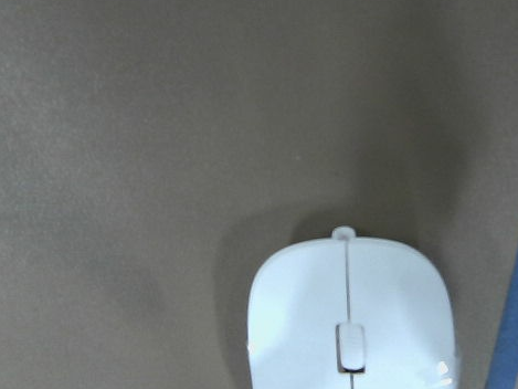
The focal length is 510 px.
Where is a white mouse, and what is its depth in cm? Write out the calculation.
Position in the image: (352, 332)
Edges: (247, 326), (453, 326)
Apparent size = 453 - 247 = 206 px
Physical size: about 5.5 cm
Depth = focal length * physical size / apparent size = 510 * 5.5 / 206 = 13.6 cm
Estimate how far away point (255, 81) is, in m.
0.123
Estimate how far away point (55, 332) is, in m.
0.169
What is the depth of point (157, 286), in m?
0.157
